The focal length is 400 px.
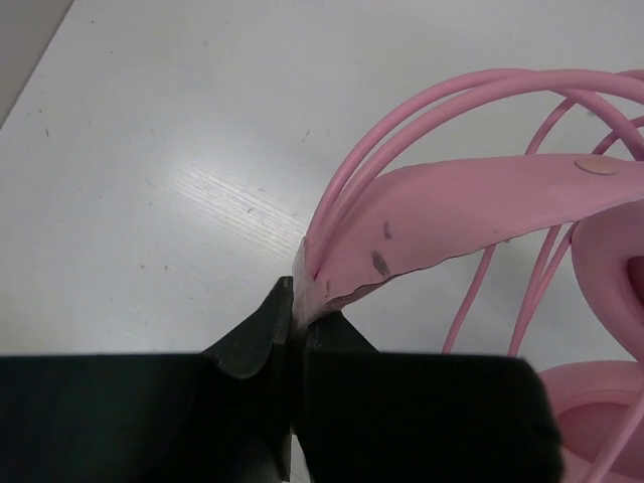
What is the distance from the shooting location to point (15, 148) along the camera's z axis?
0.43 meters

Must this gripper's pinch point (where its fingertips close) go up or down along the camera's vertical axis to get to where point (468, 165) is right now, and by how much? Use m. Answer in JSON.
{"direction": "up", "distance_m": 0.041}

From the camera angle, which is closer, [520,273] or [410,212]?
[410,212]

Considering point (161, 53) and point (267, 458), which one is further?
point (161, 53)

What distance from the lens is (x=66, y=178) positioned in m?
0.43

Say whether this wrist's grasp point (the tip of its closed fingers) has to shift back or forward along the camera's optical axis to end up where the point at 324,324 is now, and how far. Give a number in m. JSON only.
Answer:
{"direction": "back", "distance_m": 0.052}

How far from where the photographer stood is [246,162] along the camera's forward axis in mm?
431

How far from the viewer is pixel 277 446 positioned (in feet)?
0.27

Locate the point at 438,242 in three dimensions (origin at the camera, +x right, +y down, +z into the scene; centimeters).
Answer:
(3.2, -0.1, 10.8)

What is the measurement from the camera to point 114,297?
42.7 centimetres

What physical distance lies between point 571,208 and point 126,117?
1.480 feet

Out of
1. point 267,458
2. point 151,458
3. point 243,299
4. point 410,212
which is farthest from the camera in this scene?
point 243,299

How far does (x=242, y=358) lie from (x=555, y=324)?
445 mm

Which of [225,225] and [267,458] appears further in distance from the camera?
[225,225]

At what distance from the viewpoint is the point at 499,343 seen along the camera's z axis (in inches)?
16.71

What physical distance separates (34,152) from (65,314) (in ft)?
0.60

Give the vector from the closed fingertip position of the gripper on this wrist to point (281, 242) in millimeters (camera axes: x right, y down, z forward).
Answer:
(-38, -20, 279)

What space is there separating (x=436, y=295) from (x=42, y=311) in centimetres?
42.9

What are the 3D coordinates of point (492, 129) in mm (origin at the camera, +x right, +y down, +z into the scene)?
(188, -128, 432)

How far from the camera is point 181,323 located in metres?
0.43

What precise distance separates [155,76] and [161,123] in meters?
0.05

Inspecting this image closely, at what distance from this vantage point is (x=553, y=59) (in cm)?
43.4

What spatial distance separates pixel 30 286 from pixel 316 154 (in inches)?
13.55

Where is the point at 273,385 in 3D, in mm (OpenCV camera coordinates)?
(-9, 26, 73)

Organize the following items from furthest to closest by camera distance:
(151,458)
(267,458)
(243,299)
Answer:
1. (243,299)
2. (267,458)
3. (151,458)

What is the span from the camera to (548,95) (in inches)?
17.06

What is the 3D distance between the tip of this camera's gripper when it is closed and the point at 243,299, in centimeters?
29.2
